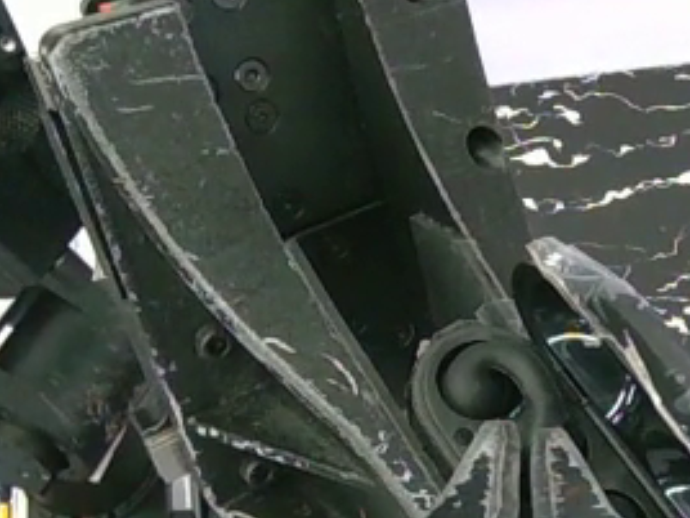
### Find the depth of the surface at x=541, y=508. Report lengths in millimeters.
105

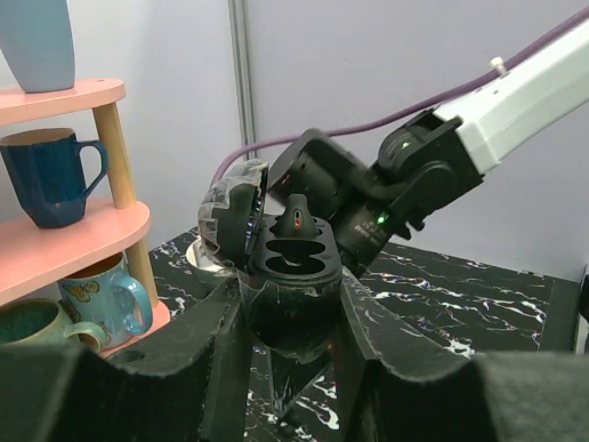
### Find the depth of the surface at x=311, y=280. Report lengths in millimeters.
103

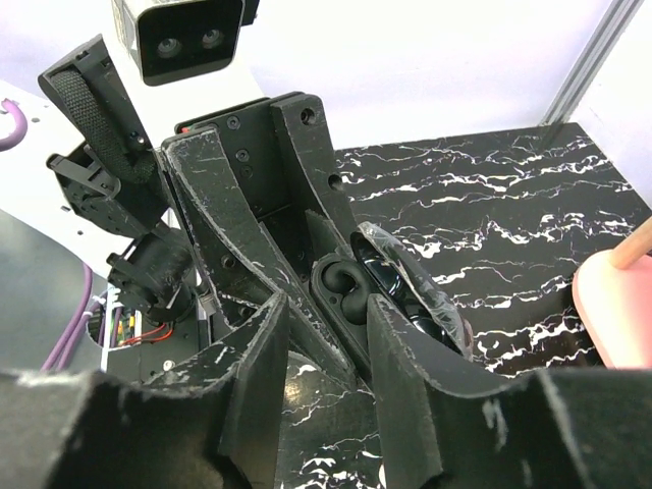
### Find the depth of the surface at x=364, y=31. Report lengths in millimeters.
596

